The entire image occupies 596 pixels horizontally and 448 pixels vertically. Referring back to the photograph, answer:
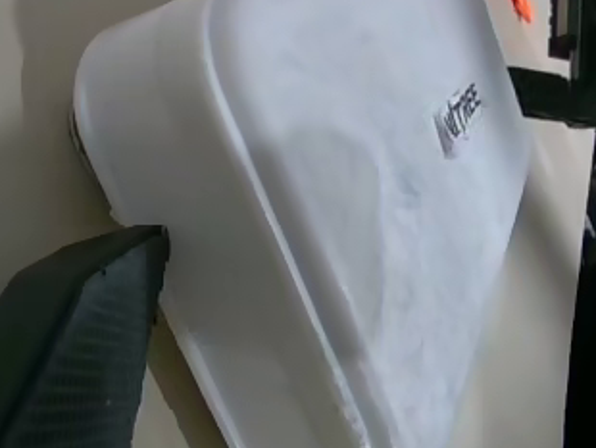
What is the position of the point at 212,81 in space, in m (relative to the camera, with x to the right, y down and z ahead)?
(-0.010, -0.017, 0.094)

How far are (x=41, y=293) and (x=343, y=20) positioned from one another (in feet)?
0.261

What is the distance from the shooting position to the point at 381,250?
0.121 meters

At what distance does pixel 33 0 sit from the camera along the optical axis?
0.375ft

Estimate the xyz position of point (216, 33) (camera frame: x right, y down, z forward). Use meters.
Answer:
(-0.010, -0.024, 0.095)

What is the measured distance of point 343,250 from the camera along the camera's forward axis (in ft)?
0.359

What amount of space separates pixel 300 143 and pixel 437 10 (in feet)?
0.341

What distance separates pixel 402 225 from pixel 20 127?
6.3 centimetres

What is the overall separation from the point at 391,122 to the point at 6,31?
67mm

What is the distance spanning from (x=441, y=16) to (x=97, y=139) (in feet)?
0.386

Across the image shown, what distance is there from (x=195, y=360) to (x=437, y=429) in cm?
4.0

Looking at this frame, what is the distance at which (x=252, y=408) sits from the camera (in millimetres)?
110

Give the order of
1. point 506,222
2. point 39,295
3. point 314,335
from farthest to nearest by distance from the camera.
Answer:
point 506,222 > point 314,335 > point 39,295

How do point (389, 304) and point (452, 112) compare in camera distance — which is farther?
point (452, 112)

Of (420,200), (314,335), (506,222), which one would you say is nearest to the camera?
(314,335)

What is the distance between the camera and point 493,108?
216 mm

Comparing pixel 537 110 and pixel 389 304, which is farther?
pixel 537 110

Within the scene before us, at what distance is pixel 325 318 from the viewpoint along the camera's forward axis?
0.104m

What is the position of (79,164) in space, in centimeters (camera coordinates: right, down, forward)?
(-3.2, -0.9, 11.4)

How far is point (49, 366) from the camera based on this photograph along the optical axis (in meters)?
0.068

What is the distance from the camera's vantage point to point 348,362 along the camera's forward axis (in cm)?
10.5

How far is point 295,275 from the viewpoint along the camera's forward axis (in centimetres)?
10.2
